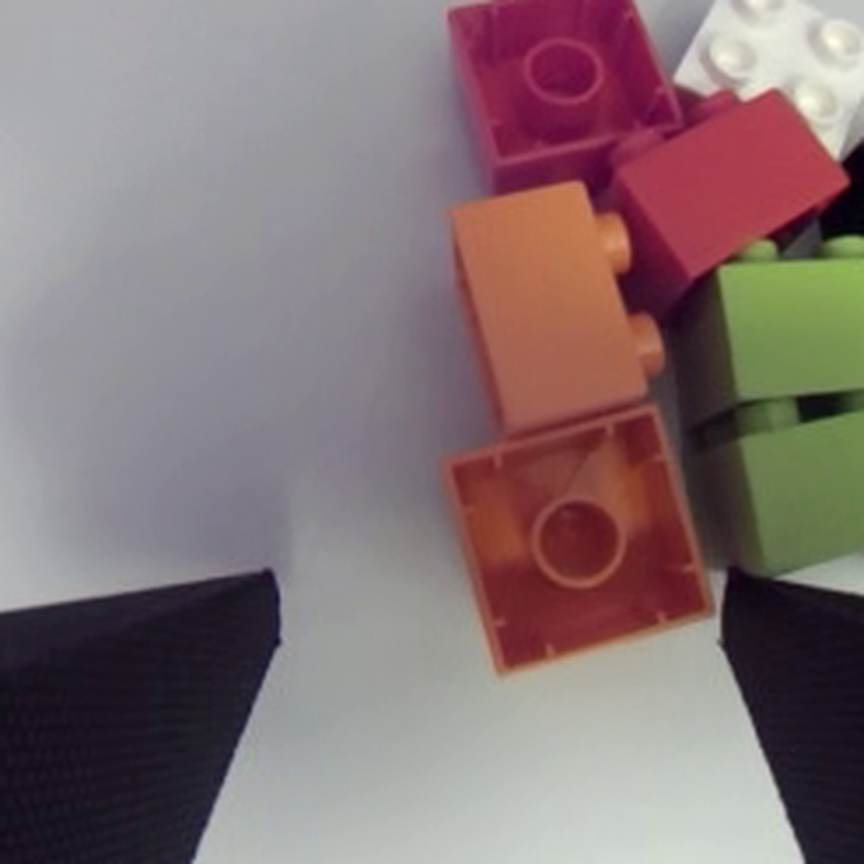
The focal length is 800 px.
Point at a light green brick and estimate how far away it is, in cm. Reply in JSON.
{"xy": [834, 484], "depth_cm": 10.1}
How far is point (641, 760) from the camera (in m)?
0.123
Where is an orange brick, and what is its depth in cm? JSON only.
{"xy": [578, 540], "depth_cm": 11.1}
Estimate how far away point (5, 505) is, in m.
0.127
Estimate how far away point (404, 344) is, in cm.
13.4
